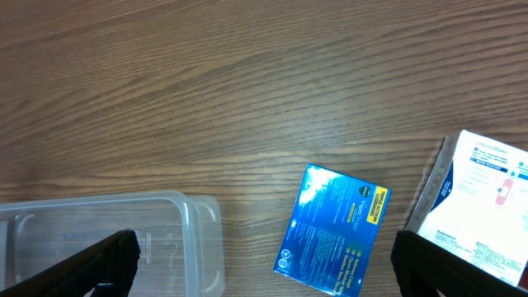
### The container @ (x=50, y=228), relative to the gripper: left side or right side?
Confirmed: left.

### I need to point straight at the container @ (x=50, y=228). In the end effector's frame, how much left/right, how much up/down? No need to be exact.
It's 28 centimeters to the left and 17 centimeters down in the gripper's frame.

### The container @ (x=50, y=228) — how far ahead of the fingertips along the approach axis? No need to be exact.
About 20 centimeters along the axis.

